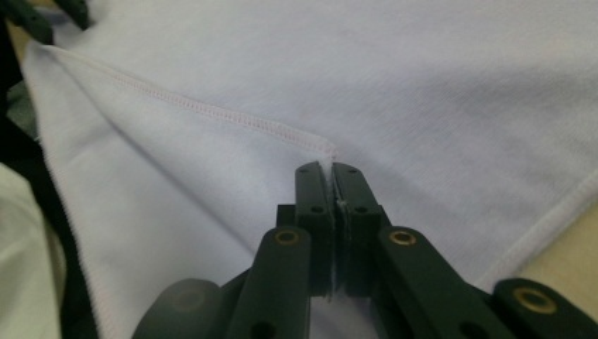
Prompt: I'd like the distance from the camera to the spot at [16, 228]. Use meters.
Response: Its depth is about 0.227 meters.

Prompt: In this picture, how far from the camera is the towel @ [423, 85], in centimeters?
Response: About 14.5 centimeters.

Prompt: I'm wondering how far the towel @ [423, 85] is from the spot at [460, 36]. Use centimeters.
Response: My estimate is 4.4 centimeters.

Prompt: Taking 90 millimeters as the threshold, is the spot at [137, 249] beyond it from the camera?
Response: Yes

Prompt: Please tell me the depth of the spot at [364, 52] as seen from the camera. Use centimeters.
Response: Maybe 17.0 centimeters.

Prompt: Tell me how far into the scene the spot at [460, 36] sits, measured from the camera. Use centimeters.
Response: Roughly 16.1 centimeters from the viewpoint.

